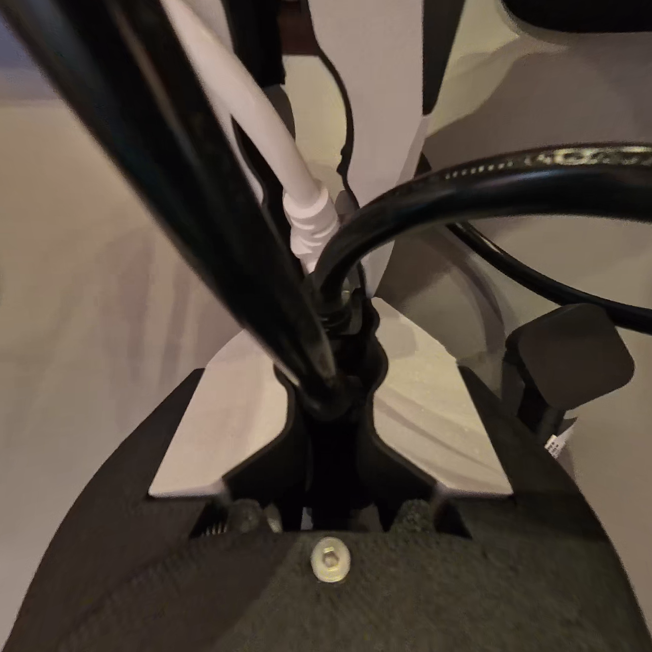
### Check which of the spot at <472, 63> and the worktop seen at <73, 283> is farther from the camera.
the spot at <472, 63>

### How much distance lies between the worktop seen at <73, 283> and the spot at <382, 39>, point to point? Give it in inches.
~7.7 in

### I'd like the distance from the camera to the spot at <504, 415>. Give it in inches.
~3.0 in

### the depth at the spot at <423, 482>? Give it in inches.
~2.4 in

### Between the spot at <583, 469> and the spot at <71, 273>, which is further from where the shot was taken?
the spot at <71, 273>

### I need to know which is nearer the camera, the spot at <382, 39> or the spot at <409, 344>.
the spot at <382, 39>

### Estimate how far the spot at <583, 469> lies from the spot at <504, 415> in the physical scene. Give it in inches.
~4.2 in

